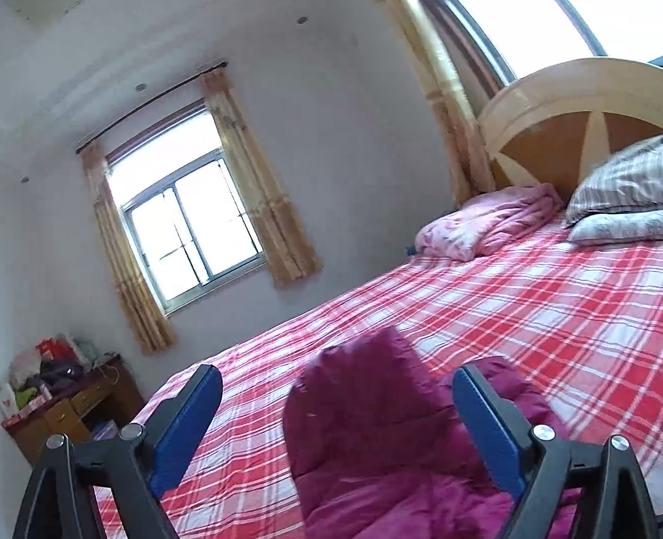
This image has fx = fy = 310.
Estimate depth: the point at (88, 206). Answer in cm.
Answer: around 201.3 cm
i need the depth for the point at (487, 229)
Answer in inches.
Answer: around 37.9 in
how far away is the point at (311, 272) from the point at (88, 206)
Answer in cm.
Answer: around 205.5 cm
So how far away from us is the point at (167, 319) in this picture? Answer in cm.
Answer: around 212.0 cm
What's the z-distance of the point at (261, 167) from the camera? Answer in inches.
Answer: around 83.9 in
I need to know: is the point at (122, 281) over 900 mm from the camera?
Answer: yes
